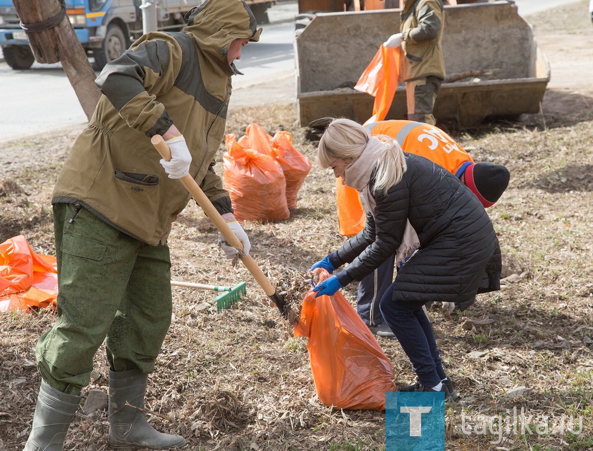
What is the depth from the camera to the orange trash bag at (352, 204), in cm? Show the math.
Edges: (340, 179), (343, 236)
True size parallel to the image plane: about 33.0 cm
Size in pixels = sqrt((343 - 340)^2 + (236 - 179)^2) = 57 px
Focal length: about 620 px
Depth = focal length * true size / size in pixels = 620 * 33.0 / 57 = 358.9 cm
